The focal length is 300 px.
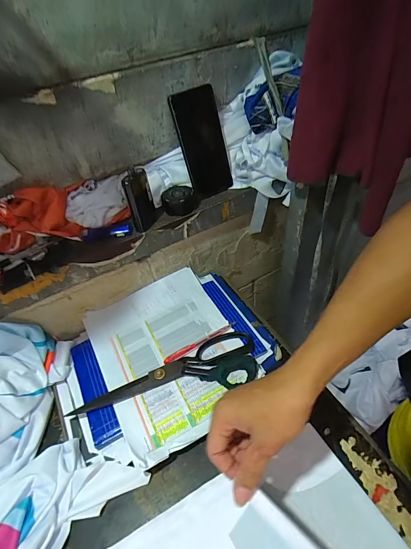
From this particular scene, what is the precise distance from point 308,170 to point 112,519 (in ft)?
1.788

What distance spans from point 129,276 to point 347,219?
0.458 m

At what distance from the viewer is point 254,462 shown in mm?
289

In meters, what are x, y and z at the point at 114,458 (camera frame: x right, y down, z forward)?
(-0.125, 0.250, 0.414)

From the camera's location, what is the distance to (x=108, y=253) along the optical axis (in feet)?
1.579

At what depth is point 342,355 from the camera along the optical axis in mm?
302

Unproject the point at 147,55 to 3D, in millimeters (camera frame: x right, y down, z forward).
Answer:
(-80, -305, 423)

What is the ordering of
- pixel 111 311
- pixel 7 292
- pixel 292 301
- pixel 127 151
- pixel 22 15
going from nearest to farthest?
1. pixel 22 15
2. pixel 7 292
3. pixel 127 151
4. pixel 111 311
5. pixel 292 301

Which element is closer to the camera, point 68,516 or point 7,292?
point 68,516

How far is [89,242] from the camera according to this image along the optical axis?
0.489m

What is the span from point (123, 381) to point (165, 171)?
0.357 metres

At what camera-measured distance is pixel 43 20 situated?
0.347 metres

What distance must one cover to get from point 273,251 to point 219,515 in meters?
0.514

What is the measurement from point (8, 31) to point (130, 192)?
21.6 cm

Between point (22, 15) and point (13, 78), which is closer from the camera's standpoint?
point (22, 15)

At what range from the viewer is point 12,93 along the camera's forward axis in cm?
38.0

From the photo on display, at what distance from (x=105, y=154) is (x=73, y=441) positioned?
1.388ft

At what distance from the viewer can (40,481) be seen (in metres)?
0.386

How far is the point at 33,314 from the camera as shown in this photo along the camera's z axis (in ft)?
1.603

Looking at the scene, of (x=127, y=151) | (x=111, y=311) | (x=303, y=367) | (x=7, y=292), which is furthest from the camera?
(x=111, y=311)

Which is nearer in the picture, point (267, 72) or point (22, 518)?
point (22, 518)

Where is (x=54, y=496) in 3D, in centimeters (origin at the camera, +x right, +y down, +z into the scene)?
(-19.0, 27.9, 38.1)

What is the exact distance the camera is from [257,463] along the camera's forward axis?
0.946 feet
